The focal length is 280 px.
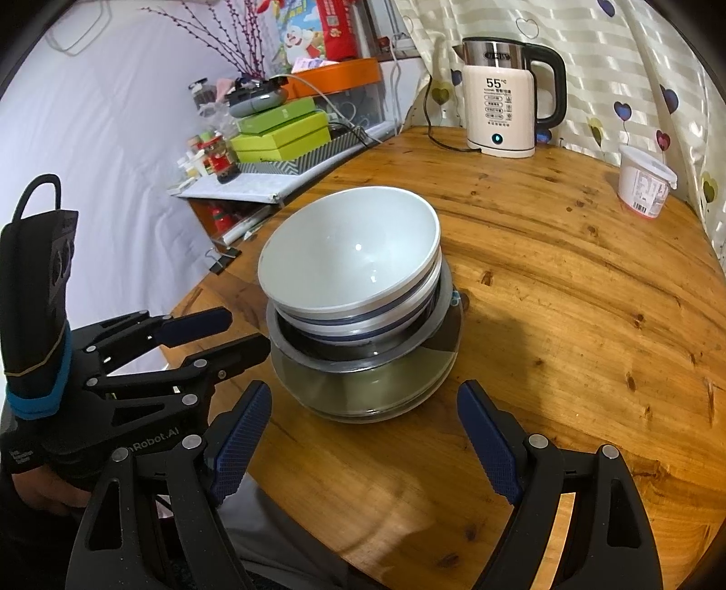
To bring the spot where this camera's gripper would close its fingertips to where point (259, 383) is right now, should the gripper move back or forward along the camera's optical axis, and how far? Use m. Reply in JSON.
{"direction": "back", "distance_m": 0.023}

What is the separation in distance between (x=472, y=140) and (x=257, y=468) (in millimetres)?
591

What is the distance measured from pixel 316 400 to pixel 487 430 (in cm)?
11.3

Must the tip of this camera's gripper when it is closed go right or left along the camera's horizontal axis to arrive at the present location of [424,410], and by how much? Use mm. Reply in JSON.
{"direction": "right", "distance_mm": 42}

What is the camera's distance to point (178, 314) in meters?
0.318

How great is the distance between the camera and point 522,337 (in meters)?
0.196

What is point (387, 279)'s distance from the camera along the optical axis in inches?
7.36

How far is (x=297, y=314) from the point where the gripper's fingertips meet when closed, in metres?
0.048

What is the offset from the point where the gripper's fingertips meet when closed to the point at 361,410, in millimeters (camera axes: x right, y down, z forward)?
(-1, 24, 29)

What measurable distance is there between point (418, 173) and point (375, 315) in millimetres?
363

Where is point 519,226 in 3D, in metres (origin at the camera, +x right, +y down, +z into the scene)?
(0.184, -0.096, 0.279)

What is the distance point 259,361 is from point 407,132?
25.79 inches

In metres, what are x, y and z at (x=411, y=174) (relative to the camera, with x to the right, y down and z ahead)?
(0.080, -0.217, 0.410)

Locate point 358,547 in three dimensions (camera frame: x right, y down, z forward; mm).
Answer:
(-3, 150, 128)

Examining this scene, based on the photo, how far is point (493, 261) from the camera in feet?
0.834

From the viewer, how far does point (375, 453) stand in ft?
0.556

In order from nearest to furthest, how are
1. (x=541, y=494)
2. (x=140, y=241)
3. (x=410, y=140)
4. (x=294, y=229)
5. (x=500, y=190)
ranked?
(x=541, y=494) → (x=294, y=229) → (x=500, y=190) → (x=410, y=140) → (x=140, y=241)

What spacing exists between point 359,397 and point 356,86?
0.720 metres

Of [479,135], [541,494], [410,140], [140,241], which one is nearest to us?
[541,494]

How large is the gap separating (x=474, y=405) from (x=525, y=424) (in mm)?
99

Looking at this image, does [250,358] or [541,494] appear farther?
[250,358]

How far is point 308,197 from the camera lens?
0.429 meters

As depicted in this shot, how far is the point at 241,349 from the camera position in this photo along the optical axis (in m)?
0.142

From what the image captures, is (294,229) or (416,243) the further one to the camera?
(294,229)

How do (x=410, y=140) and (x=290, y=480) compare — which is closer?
(x=290, y=480)

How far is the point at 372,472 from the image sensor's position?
16.1 centimetres

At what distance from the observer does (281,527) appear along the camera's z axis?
234 mm
